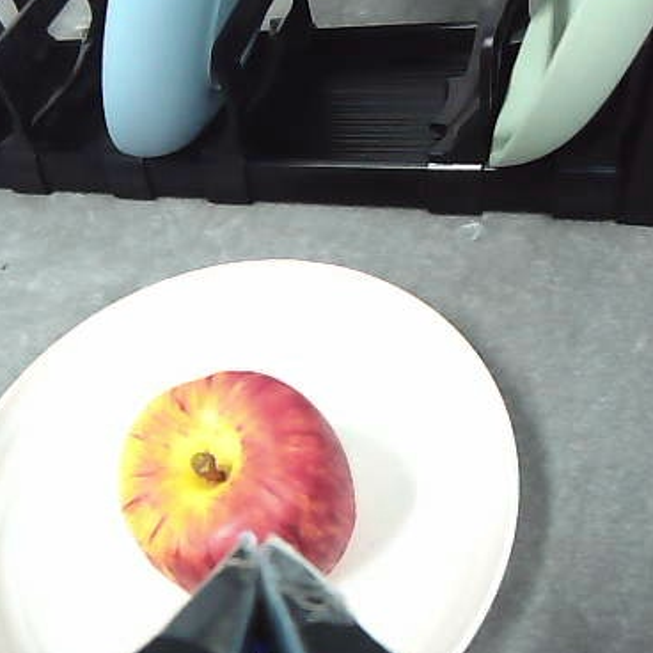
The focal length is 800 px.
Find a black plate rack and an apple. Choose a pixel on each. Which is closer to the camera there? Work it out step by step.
Black plate rack: pixel (359, 116), depth: about 39.8 cm
Apple: pixel (233, 455), depth: about 22.8 cm
Comparison: 22.8 < 39.8
Answer: apple
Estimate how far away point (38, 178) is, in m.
0.427
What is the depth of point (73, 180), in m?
0.422
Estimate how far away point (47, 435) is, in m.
0.319
